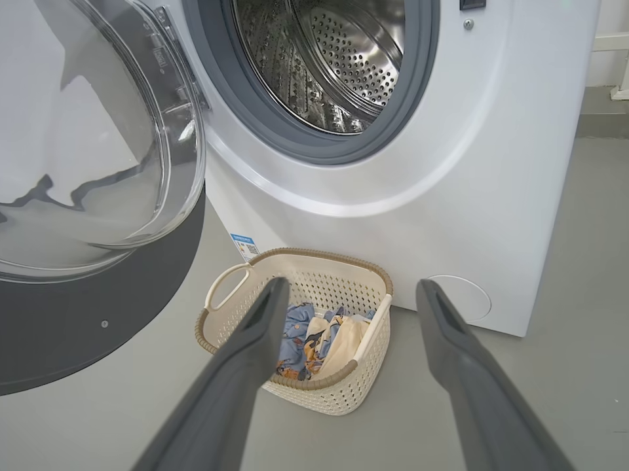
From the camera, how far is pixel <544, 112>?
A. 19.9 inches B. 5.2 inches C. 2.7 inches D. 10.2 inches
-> D
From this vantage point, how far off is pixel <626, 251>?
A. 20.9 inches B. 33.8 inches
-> A
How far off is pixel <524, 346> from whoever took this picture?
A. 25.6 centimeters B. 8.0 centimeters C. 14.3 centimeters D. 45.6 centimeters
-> D
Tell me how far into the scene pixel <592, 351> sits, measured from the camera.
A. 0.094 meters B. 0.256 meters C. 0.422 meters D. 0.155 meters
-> C
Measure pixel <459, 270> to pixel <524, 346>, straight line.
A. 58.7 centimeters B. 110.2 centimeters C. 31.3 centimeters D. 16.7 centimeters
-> D
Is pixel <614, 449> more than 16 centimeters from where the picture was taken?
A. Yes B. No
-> A
